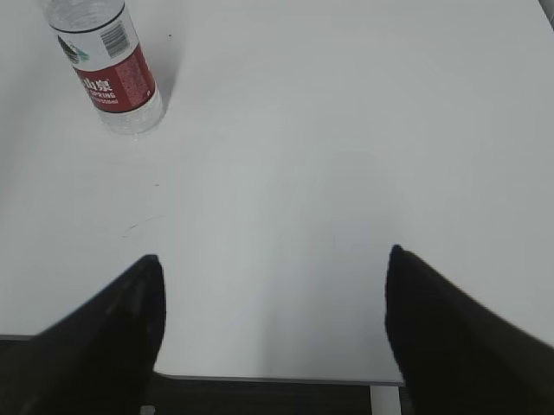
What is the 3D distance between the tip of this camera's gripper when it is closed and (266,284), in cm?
21.0

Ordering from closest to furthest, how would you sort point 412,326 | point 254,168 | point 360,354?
point 412,326, point 360,354, point 254,168

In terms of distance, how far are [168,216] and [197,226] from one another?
0.093 ft

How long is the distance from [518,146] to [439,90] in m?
0.088

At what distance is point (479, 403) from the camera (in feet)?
0.234

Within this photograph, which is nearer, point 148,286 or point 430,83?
point 148,286

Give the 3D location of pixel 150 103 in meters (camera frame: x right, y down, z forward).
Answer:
(-0.119, -0.082, 0.392)

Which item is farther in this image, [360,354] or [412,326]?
[360,354]

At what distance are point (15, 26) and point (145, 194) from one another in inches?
12.17

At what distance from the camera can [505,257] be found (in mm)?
323

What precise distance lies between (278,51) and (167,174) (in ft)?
0.600

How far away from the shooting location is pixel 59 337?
78 millimetres

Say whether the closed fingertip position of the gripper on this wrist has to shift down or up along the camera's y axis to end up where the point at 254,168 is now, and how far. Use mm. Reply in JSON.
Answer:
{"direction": "up", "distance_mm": 47}

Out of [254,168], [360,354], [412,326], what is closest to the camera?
[412,326]

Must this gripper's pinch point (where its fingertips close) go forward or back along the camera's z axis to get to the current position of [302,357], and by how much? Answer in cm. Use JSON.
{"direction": "forward", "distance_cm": 17.7}

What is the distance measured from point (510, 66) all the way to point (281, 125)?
0.759 ft

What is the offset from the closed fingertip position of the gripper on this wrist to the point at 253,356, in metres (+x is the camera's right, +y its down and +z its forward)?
(-0.017, 0.091, 0.180)

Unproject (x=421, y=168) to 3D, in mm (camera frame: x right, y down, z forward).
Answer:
(122, -21, 368)

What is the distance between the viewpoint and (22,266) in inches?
13.68

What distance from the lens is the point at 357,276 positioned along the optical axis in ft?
1.062

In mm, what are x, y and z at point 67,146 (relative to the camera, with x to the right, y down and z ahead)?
(-202, -44, 410)

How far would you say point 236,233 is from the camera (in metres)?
0.350

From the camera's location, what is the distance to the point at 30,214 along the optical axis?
37.3 centimetres

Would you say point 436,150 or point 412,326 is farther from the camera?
point 436,150

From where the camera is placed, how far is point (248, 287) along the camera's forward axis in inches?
12.85

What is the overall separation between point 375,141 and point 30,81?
0.368 m

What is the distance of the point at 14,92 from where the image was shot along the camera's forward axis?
1.486ft
